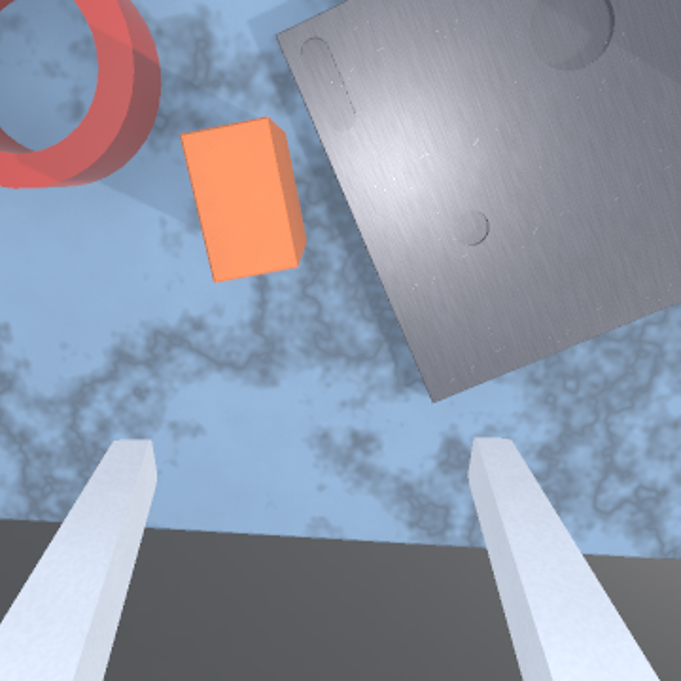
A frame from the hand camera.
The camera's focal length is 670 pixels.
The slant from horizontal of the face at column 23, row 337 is 0°.
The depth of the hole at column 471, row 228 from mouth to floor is 0.004 m.
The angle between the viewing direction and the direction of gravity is 14°.
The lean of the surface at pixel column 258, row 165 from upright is 90°.
